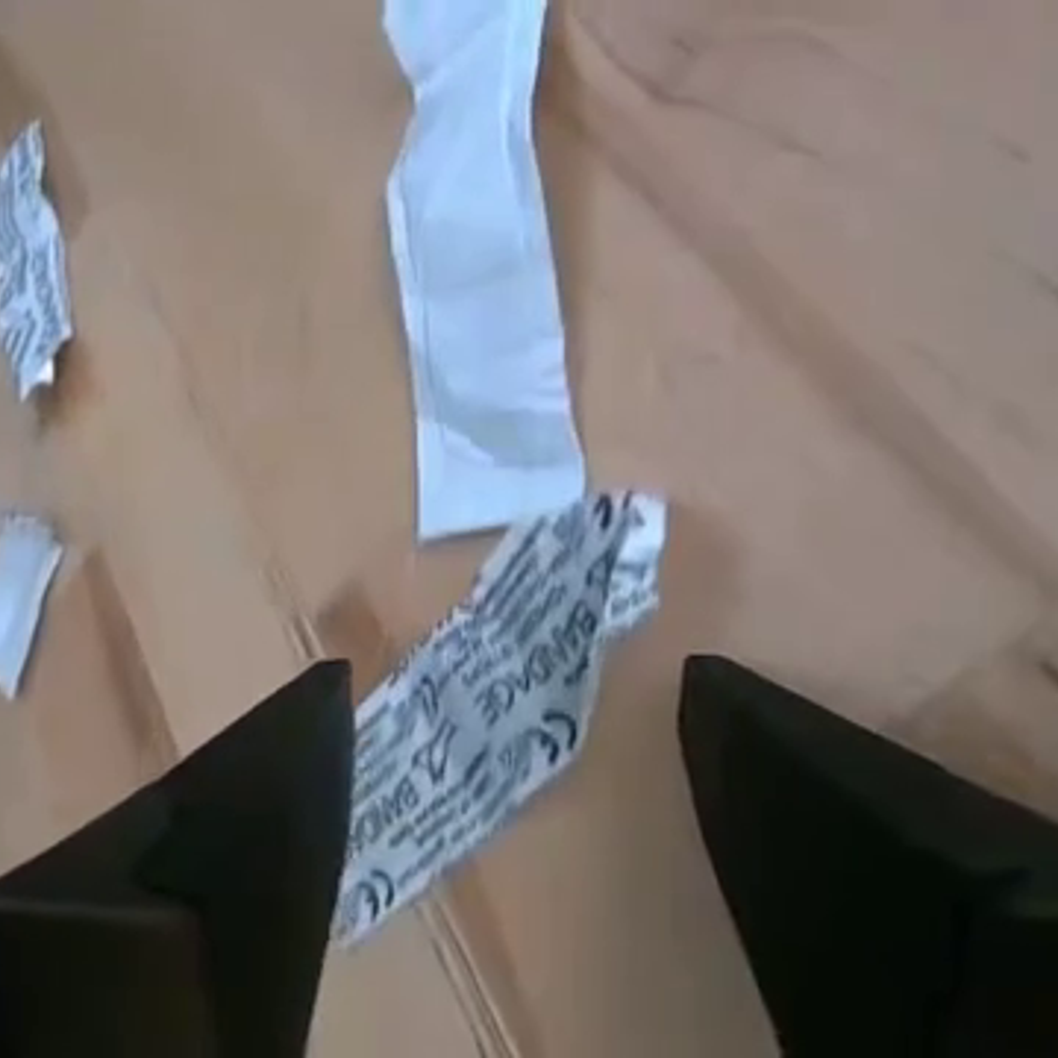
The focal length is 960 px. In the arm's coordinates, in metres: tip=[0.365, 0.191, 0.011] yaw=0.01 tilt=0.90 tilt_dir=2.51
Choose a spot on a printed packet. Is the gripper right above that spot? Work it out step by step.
Printed packet: pixel (495, 697)
Going straight down, the gripper lands at: (612, 688)
Offset right in the picture ≈ -0.018 m
Offset up in the picture ≈ -0.002 m
Picture right, in the arm's axes = (cos(yaw), sin(yaw)) = (cos(0.01), sin(0.01)) = (1.000, 0.010)
Picture up, in the arm's axes = (-sin(yaw), cos(yaw)) = (-0.010, 1.000)
Move = offset right × picture right + offset up × picture up = -0.018 × (1.000, 0.010) + (-0.002) × (-0.010, 1.000) = (-0.018, -0.002) m
New position = tip + move = (0.365, 0.191) + (-0.018, -0.002) = (0.347, 0.189) m
Distance to move = √((-0.018)² + (-0.002)²) = 0.018 m
Lined up (within 0.02 m)? 0.018 < 0.02, so yes
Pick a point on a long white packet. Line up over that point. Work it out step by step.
Long white packet: pixel (477, 295)
Going straight down, the gripper lands at: (612, 688)
Offset right in the picture ≈ -0.020 m
Offset up in the picture ≈ 0.056 m
Picture right, in the arm's axes = (cos(yaw), sin(yaw)) = (cos(0.01), sin(0.01)) = (1.000, 0.010)
Picture up, in the arm's axes = (-sin(yaw), cos(yaw)) = (-0.010, 1.000)
Move = offset right × picture right + offset up × picture up = -0.020 × (1.000, 0.010) + 0.056 × (-0.010, 1.000) = (-0.021, 0.056) m
New position = tip + move = (0.365, 0.191) + (-0.021, 0.056) = (0.344, 0.247) m
Distance to move = √((-0.021)² + 0.056²) = 0.060 m
Already lined up (within 0.02 m)? 0.060 ≥ 0.02, so no
